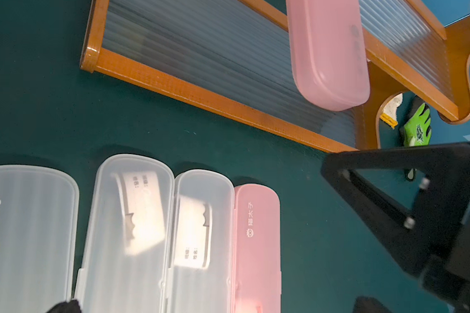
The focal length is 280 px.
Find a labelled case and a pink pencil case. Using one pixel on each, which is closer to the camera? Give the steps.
Labelled case: pixel (124, 262), depth ~ 24.2 cm
Pink pencil case: pixel (328, 44), depth ~ 18.1 cm
Depths: 18.1 < 24.2
Closer to the camera: pink pencil case
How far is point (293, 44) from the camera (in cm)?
18.4
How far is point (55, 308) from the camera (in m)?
0.08
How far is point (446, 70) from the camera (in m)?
0.41
